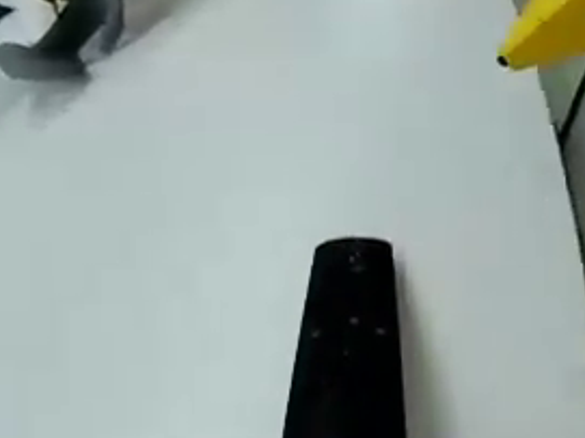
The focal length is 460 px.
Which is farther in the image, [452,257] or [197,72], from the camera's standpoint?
[197,72]

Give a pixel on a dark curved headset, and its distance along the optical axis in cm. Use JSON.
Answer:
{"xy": [61, 33], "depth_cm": 48.1}

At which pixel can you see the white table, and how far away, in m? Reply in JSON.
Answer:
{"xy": [109, 281], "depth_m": 0.251}

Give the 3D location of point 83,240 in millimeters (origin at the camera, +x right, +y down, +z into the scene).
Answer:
(-139, 13, 280)

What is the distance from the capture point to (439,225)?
8.91 inches

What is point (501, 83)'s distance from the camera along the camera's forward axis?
29.6cm

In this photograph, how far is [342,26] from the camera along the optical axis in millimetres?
398

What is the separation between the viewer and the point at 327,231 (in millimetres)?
239

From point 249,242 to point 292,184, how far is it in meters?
0.046

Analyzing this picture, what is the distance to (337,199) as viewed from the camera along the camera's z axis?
0.831 ft

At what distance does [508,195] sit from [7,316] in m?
0.315

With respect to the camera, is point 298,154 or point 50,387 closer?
point 50,387

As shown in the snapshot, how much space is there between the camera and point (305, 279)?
0.223 metres

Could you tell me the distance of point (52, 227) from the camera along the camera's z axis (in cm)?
29.7

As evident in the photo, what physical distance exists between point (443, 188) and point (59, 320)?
0.770ft

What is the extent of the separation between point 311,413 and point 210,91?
0.988ft

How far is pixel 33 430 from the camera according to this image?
196 millimetres

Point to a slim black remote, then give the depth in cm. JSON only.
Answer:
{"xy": [342, 378], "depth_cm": 12.7}

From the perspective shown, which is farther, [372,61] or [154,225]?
[372,61]

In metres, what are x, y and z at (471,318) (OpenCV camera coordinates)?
(0.079, 0.044, 0.188)
